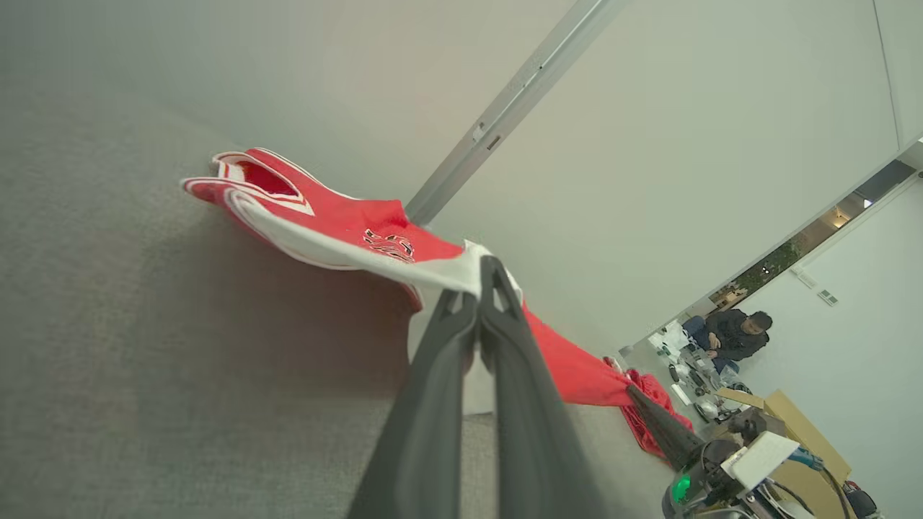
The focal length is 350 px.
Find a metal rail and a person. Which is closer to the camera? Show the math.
Metal rail: at (505, 109), depth ~ 69.1 cm
Person: at (735, 336), depth ~ 291.7 cm
Depths: 69.1 < 291.7
Answer: metal rail
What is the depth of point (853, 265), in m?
2.511
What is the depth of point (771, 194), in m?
0.991
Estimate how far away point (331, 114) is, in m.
0.619
